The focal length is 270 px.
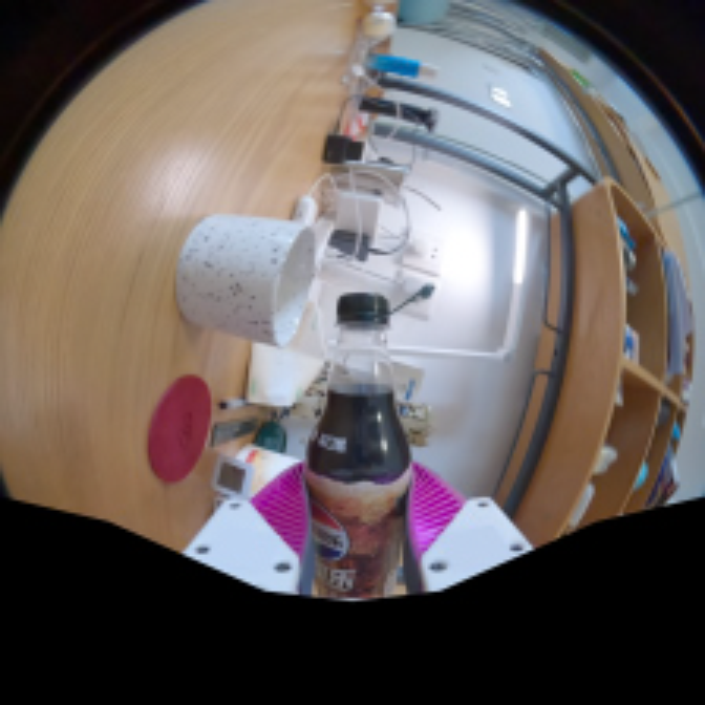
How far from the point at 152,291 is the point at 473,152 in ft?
2.406

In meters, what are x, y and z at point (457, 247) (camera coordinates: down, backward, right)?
(-0.227, -0.541, 0.227)

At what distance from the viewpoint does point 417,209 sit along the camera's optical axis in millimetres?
539

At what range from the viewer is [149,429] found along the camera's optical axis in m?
0.134

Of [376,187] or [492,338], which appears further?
[492,338]

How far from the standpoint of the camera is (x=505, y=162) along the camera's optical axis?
50.8cm

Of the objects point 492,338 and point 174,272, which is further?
point 492,338

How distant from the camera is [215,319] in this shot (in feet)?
0.478

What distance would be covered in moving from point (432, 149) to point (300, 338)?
591 mm

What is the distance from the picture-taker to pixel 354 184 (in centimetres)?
39.8

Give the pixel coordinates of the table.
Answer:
(127, 190)

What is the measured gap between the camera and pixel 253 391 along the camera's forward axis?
0.908 feet

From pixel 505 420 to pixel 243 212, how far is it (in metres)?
0.628

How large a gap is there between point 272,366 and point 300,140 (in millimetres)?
257

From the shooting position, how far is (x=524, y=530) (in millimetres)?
374

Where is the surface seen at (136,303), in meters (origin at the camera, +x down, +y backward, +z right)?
(-0.025, -0.107, -0.113)

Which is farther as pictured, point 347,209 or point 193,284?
point 347,209

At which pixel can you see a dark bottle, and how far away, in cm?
(357,473), 9.8 cm

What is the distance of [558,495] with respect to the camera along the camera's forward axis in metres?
0.326

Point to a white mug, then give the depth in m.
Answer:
[247,275], 0.130 m
